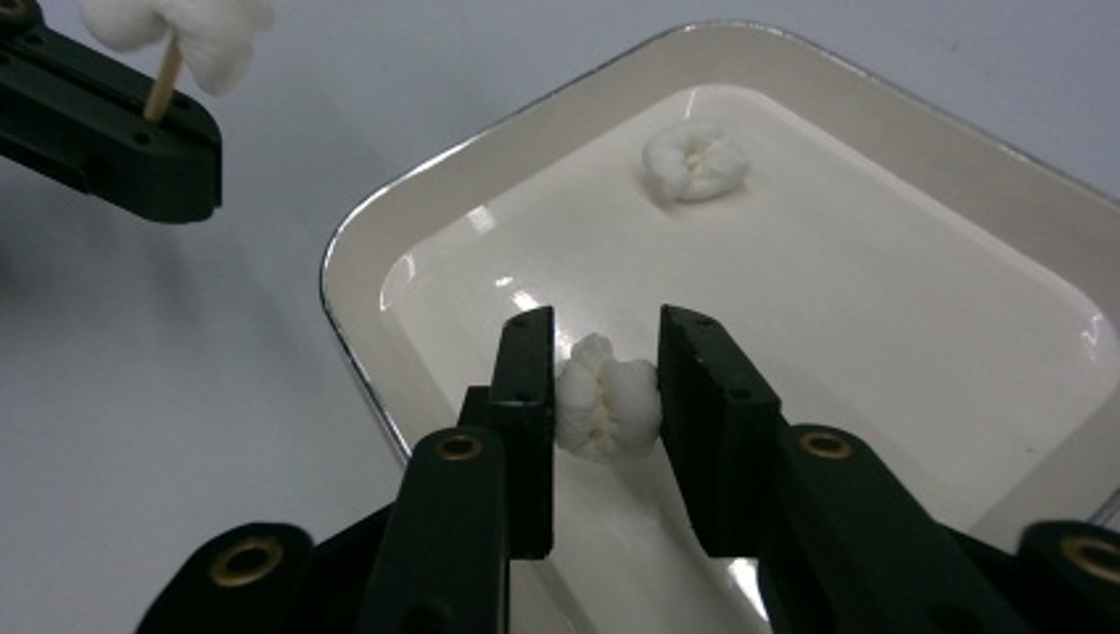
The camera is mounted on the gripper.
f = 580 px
The breadth of the white marshmallow at [693, 157] is about 0.02 metres.
